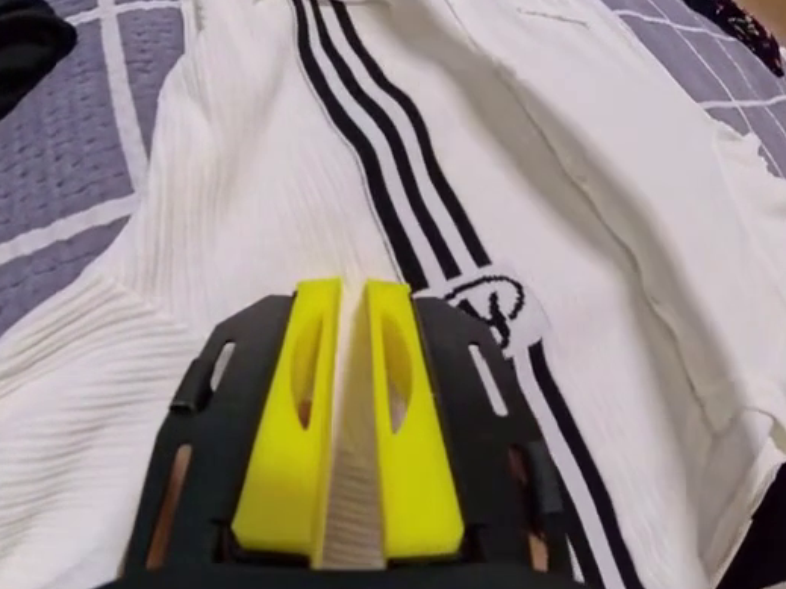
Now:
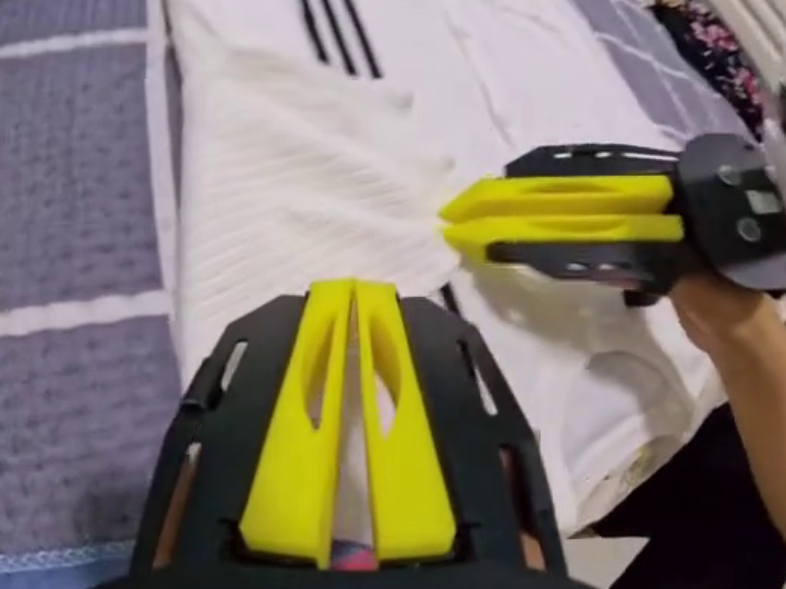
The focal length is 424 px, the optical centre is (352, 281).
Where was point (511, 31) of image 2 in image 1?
[547, 44]
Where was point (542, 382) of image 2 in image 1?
[673, 477]
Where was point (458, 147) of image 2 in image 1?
[547, 231]
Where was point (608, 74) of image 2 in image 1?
[645, 62]
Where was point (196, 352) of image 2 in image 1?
out of view
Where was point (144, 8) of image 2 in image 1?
[135, 149]
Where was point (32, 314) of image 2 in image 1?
out of view
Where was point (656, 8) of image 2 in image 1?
out of view
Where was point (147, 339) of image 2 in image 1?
out of view
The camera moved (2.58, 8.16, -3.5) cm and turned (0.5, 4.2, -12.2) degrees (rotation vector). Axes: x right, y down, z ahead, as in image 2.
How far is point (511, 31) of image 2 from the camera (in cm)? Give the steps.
In image 1: (547, 44)
Lens distortion: too large to triangulate
Depth ≈ 34.9 cm
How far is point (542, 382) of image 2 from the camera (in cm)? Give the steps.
In image 1: (673, 477)
Lens distortion: too large to triangulate
Depth ≈ 21.7 cm
